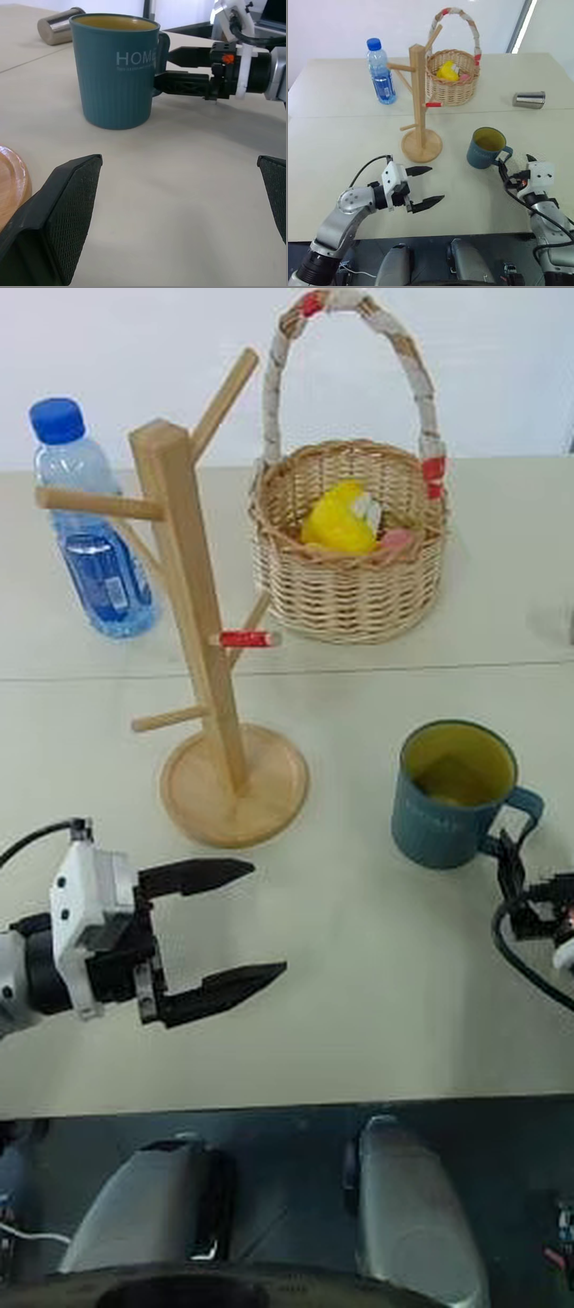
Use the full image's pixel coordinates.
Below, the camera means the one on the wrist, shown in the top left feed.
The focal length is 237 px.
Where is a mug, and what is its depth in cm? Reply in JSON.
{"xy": [118, 71], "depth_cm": 19.9}
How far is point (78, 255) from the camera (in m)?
0.07
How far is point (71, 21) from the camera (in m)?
0.19
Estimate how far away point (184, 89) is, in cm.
26.0
